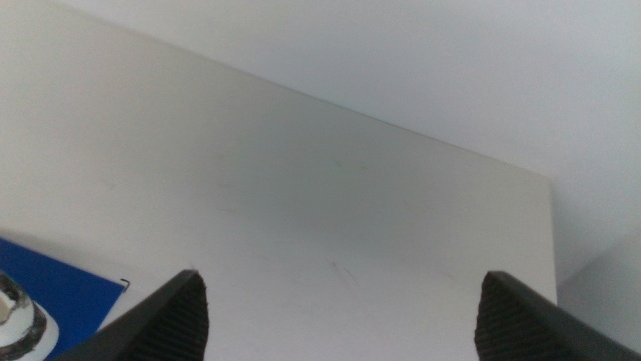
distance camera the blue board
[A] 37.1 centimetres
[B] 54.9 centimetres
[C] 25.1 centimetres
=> [A]
